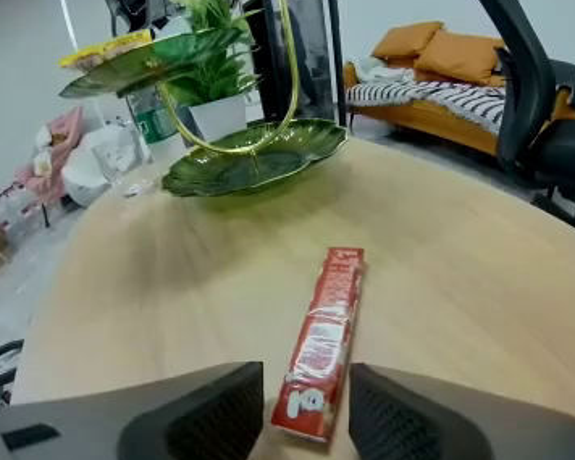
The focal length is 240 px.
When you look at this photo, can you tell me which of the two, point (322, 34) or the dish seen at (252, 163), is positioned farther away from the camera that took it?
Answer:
point (322, 34)
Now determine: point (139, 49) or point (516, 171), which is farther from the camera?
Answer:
point (516, 171)
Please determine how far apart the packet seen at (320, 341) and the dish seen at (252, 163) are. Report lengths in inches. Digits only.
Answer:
11.2
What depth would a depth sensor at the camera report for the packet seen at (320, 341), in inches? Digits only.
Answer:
4.6
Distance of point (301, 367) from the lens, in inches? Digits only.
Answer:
4.3
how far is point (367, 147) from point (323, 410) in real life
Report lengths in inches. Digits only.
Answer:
13.7
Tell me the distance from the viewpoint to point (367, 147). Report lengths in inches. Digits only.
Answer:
13.7
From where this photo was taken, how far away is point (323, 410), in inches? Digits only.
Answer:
3.6
